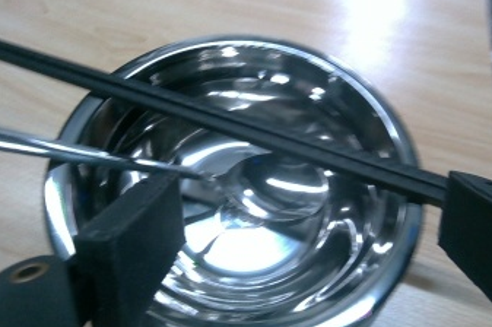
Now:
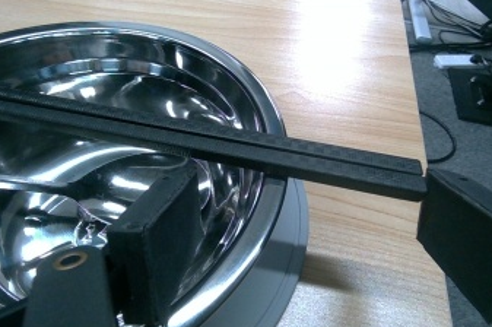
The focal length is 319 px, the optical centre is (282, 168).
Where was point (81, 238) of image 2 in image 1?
[222, 220]
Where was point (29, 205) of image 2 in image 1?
[181, 187]
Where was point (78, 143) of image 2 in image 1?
[214, 137]
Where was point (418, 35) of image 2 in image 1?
hidden
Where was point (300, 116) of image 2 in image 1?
hidden
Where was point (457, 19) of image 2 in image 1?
out of view
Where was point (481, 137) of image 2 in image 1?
out of view
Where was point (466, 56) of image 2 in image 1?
out of view
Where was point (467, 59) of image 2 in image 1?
out of view
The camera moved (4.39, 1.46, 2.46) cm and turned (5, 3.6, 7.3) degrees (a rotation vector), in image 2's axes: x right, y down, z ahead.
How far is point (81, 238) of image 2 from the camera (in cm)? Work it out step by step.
In image 1: (222, 220)
Lens distortion: small
Without the rotation = (222, 220) rotated by (-5, -3.6, -7.3) degrees = (209, 259)
Shift in x = 209 - 81 = 128 px
Pixels from centre = 209 - 282 = -73 px
Depth = (focal length * move right - pixels from centre * move ahead) / shift = (319 * 4.39 - (-73) * 2.46) / 128 = (1400.41 - (-179.58)) / 128 = 1579.99 / 128 = 12.3 cm
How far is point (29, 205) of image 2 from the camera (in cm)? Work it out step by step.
In image 1: (181, 187)
Lens distortion: small
Without the rotation = (181, 187) rotated by (-5, -3.6, -7.3) degrees = (162, 230)
Shift in x = 162 - 29 = 133 px
Pixels from centre = 162 - 282 = -120 px
Depth = (focal length * move right - pixels from centre * move ahead) / shift = (319 * 4.39 - (-120) * 2.46) / 133 = (1400.41 - (-295.2)) / 133 = 1695.61 / 133 = 12.7 cm
